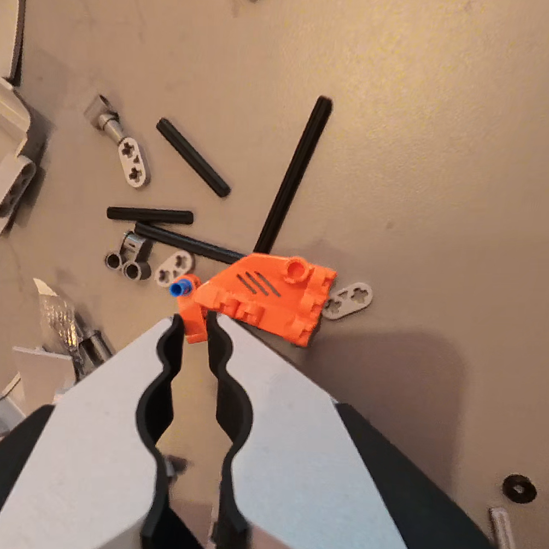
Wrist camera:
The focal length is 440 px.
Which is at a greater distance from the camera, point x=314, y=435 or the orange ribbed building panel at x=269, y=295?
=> orange ribbed building panel at x=269, y=295
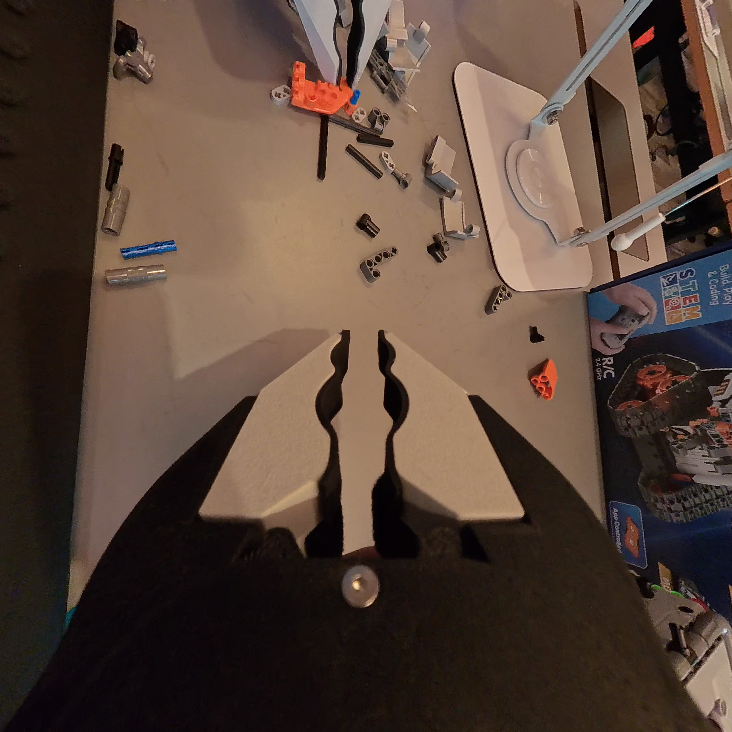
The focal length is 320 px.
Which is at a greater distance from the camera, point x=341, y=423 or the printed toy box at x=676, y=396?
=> printed toy box at x=676, y=396
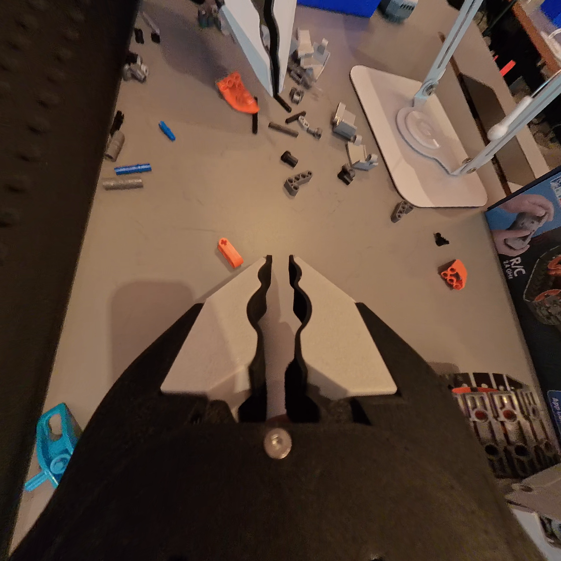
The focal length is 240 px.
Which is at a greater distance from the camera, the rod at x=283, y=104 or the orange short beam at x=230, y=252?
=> rod
